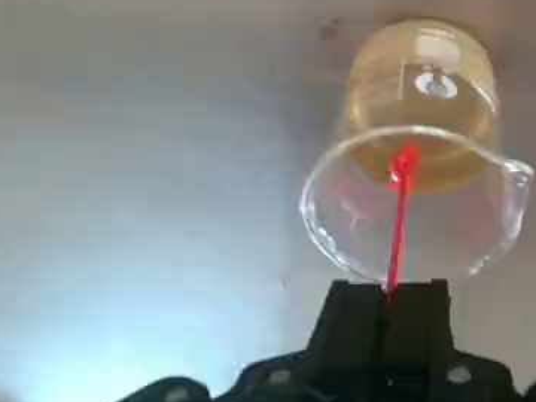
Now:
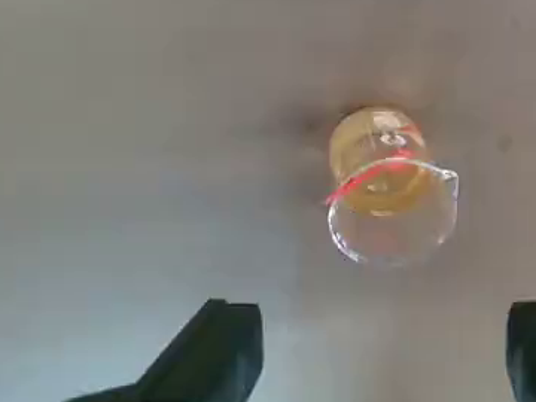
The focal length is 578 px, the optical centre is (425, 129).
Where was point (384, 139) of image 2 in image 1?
[422, 82]
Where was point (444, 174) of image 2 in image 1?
[509, 167]
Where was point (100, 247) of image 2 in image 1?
[46, 145]
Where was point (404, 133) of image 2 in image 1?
[460, 74]
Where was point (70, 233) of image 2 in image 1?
[7, 120]
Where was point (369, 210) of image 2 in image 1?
[390, 178]
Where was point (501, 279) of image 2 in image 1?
out of view
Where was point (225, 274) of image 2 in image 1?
[204, 207]
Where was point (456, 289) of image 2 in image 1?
[507, 283]
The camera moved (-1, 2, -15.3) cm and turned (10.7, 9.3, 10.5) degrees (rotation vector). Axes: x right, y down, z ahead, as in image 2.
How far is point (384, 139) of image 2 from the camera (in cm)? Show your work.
Match in image 1: (422, 82)
Lens distortion: small
Without the rotation = (422, 82) rotated by (-10.7, -9.3, -10.5) degrees = (329, 200)
Parallax in y = 200 - 139 = 61 px
Pixels from centre = 200 - 129 = 71 px
Depth = (focal length * move down - pixels from centre * move ahead) / parallax = (578 * 2 - 71 * (-15.3)) / 61 = (1156 - (-1086.3)) / 61 = 2242.3 / 61 = 36.8 cm
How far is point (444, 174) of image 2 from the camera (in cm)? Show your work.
Match in image 1: (509, 167)
Lens distortion: small
Without the rotation = (509, 167) rotated by (-10.7, -9.3, -10.5) degrees = (432, 269)
Parallax in y = 269 - 174 = 95 px
Pixels from centre = 269 - 129 = 140 px
Depth = (focal length * move down - pixels from centre * move ahead) / parallax = (578 * 2 - 140 * (-15.3)) / 95 = (1156 - (-2142)) / 95 = 3298 / 95 = 34.7 cm
